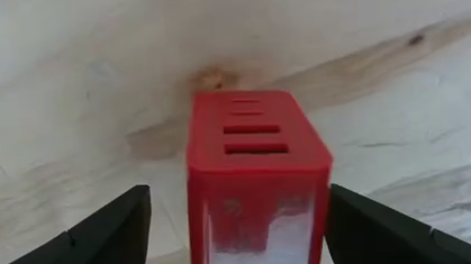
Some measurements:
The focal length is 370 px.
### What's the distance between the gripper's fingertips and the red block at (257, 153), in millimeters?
35

